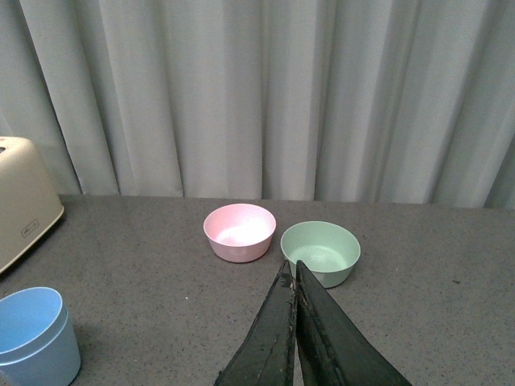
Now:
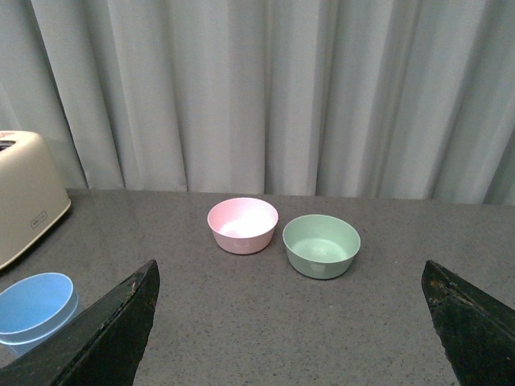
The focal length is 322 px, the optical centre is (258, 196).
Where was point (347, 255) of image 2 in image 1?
[346, 263]
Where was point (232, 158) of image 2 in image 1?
[229, 163]
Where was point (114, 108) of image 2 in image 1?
[108, 112]
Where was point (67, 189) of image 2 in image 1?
[61, 195]
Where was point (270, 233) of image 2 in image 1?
[268, 241]
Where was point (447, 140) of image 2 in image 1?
[447, 143]
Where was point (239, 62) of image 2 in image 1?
[235, 65]
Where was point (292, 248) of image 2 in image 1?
[290, 256]
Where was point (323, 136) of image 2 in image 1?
[321, 140]
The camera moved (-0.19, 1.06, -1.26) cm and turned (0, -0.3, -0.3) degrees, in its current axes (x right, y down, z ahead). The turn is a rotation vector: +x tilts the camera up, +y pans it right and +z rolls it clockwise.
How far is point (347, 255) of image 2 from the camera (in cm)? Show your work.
Match in image 1: (346, 263)
Lens distortion: small
Corrected for the turn = (346, 263) rotated by (0, 0.3, 0.3) degrees = (347, 264)
Shift in y = 264 - 255 = 9 px, too small to triangulate
Depth ≈ 50.0 cm
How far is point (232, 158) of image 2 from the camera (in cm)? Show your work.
Match in image 1: (229, 163)
Lens distortion: small
Corrected for the turn = (229, 163) rotated by (0, 0.3, 0.3) degrees = (231, 163)
Shift in y = 163 - 158 = 5 px, too small to triangulate
Depth ≈ 65.9 cm
